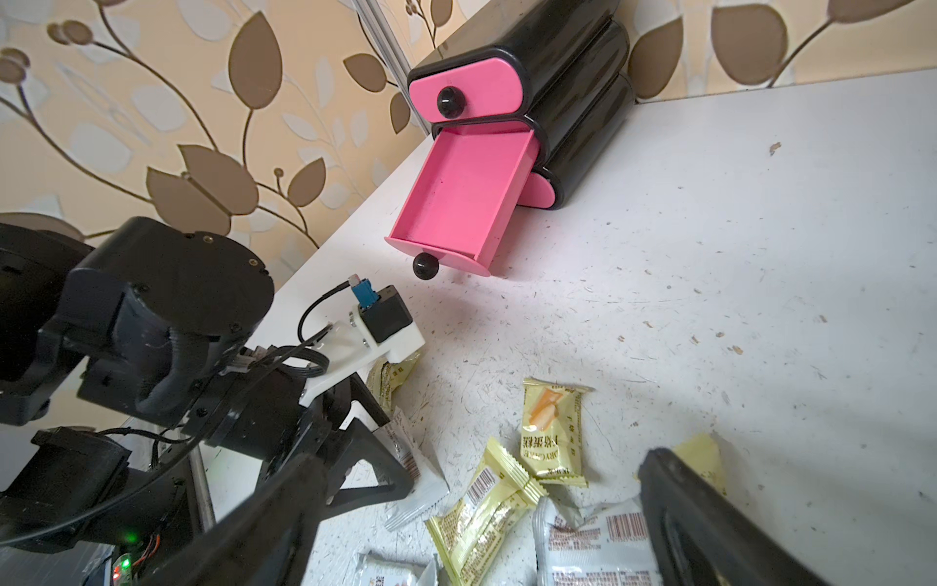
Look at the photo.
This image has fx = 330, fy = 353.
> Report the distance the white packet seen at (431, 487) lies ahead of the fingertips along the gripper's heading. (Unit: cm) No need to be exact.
11cm
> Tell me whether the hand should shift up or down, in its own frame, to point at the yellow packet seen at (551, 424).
Down
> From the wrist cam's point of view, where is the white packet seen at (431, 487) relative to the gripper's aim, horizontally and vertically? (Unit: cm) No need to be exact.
Left by 4cm, down by 17cm
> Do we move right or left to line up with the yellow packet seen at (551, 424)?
Right
